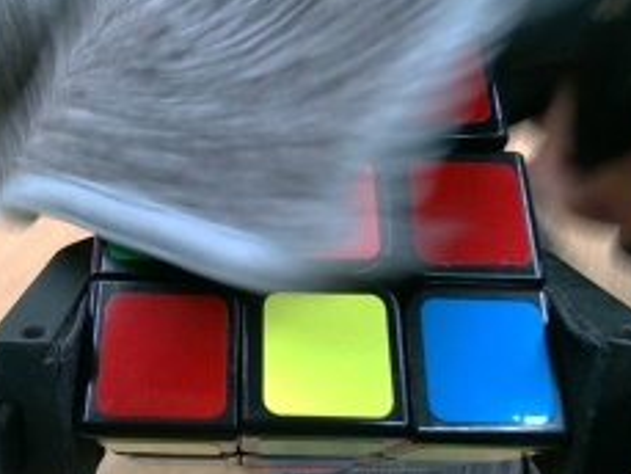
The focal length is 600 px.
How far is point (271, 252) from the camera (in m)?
0.082
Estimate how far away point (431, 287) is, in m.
0.086
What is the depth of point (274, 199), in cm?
8.1
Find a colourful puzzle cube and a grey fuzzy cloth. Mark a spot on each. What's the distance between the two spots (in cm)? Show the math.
Colourful puzzle cube: at (315, 351), depth ≈ 8.2 cm
Grey fuzzy cloth: at (205, 89), depth ≈ 8.1 cm
Difference in the image plane ≈ 3.9 cm
Depth difference = 8.2 - 8.1 = 0.1 cm
Total distance = sqrt(difference in the image plane^2 + depth difference^2) = sqrt(3.9^2 + 0.1^2) = 3.9 cm
